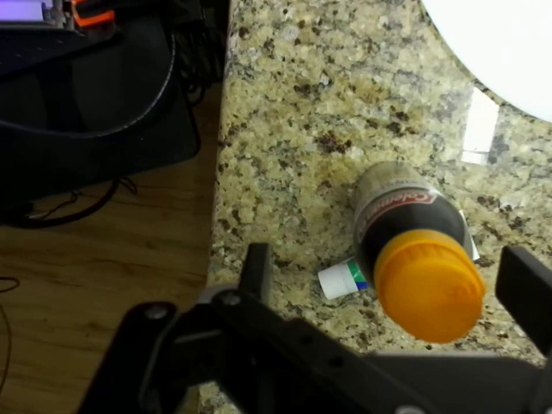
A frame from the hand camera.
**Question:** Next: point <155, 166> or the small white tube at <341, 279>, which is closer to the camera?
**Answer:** The nearer one is the small white tube at <341, 279>.

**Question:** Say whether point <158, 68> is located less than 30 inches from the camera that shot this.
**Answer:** yes

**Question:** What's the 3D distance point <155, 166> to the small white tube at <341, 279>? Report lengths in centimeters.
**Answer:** It comes to 26.6 centimeters.

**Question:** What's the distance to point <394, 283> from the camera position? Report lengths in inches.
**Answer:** Looks like 5.0 inches.

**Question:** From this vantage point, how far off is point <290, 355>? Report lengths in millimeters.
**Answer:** Depth: 86 millimeters.

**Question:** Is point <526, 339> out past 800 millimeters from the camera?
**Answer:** no

